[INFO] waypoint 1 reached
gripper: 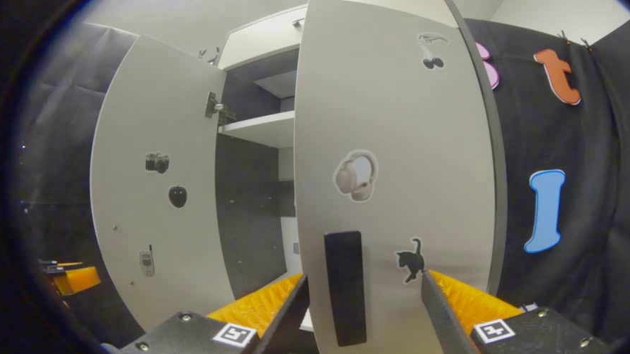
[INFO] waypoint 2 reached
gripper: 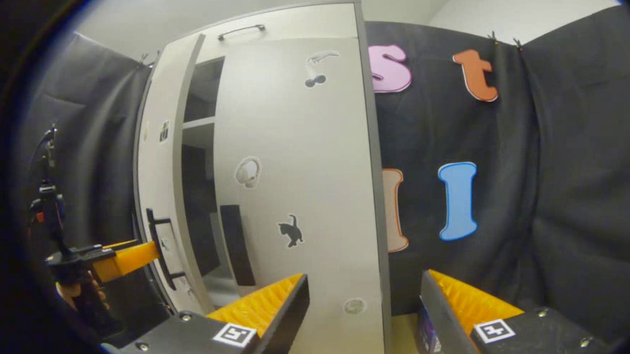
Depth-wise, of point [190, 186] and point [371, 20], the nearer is point [190, 186].
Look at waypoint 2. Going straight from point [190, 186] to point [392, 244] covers 67.6 centimetres.
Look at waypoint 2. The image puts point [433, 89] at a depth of 66.4 centimetres.
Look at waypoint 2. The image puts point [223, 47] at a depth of 42.3 centimetres.
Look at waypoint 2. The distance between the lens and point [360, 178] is 36.7 centimetres.
